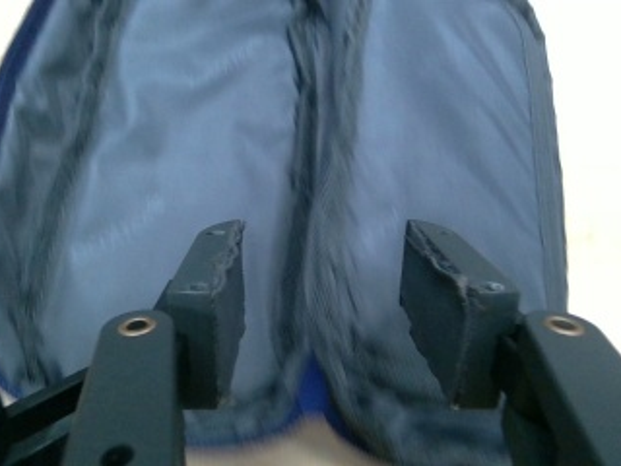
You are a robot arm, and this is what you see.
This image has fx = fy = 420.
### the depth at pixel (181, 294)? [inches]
Looks like 2.9 inches.

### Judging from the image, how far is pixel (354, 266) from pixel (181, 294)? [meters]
Straight line: 0.092 meters.

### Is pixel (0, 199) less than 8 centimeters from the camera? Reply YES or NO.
NO.

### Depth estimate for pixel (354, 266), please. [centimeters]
Estimated at 15.7 centimeters.

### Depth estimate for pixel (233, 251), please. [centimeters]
Estimated at 9.0 centimeters.

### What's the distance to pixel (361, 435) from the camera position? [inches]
Approximately 5.4 inches.

